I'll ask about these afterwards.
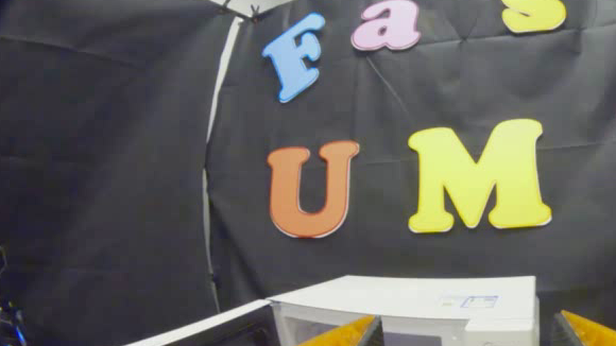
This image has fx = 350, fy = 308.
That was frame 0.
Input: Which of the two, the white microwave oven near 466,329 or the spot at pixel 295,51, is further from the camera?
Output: the spot at pixel 295,51
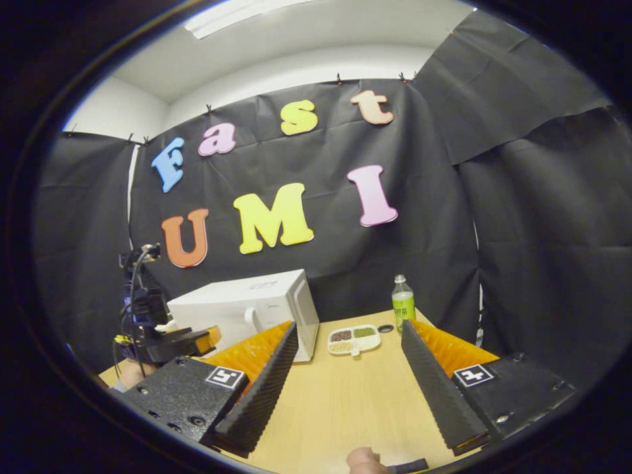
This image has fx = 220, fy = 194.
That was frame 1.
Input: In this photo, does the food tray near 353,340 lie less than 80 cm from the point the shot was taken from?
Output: yes
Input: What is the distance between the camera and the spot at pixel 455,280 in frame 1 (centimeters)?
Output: 79.4 cm
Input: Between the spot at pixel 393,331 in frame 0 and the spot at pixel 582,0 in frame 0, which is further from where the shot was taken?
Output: the spot at pixel 582,0 in frame 0
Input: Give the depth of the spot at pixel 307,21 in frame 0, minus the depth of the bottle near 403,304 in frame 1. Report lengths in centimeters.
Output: 70.5 cm
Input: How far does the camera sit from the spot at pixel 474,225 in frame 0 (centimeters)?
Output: 76.3 cm
